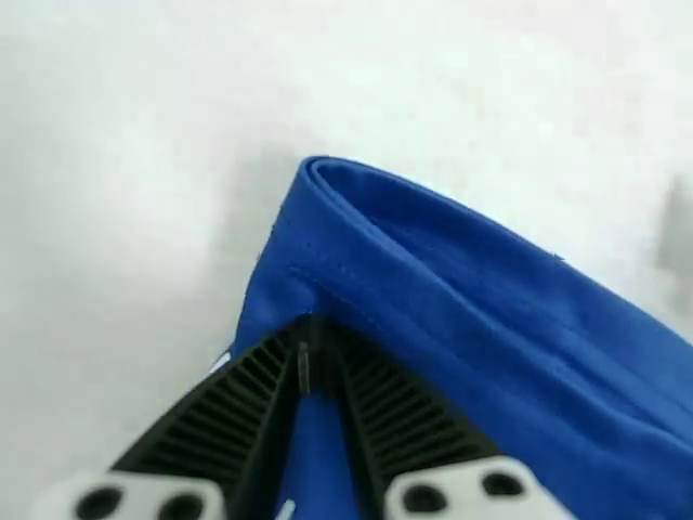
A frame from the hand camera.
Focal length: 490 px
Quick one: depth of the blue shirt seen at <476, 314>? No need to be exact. About 124 mm.
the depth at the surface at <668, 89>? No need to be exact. About 112 mm.
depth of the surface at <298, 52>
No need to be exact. About 112 mm.
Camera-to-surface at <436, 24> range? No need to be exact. About 109 mm.
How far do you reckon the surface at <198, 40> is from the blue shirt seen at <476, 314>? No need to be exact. About 93 mm.
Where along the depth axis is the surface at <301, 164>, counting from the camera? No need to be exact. About 117 mm.
